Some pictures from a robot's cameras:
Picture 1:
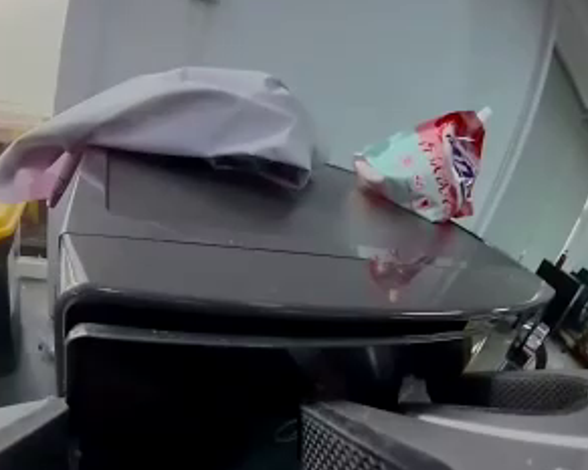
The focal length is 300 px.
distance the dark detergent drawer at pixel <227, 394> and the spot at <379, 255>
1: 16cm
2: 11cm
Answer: 2
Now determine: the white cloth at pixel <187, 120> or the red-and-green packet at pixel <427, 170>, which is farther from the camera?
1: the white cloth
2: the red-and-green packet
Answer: 2
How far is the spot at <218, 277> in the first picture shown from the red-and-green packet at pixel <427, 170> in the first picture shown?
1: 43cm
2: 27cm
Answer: 1
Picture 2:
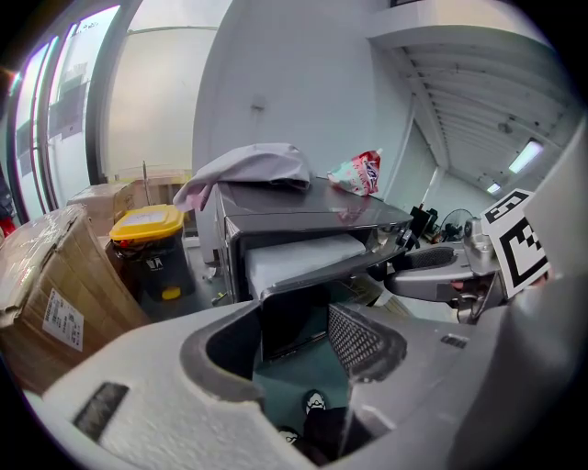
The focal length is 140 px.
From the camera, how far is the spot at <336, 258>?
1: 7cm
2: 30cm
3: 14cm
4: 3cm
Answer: 3
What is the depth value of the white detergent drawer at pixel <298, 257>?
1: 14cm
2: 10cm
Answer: 1
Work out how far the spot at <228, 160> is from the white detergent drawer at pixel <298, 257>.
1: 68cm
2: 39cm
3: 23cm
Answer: 3
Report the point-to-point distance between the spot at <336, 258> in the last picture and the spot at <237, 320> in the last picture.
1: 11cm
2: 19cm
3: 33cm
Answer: 1
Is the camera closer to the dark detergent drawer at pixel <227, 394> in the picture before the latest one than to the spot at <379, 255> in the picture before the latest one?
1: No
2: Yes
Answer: 2
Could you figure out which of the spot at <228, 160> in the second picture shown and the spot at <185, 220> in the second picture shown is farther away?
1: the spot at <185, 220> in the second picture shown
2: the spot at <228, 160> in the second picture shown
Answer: 1
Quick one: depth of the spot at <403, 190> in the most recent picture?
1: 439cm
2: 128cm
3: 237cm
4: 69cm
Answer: 3
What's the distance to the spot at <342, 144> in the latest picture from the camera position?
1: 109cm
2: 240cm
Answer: 1
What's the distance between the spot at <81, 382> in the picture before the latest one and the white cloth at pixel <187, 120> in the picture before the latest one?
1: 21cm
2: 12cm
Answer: 1
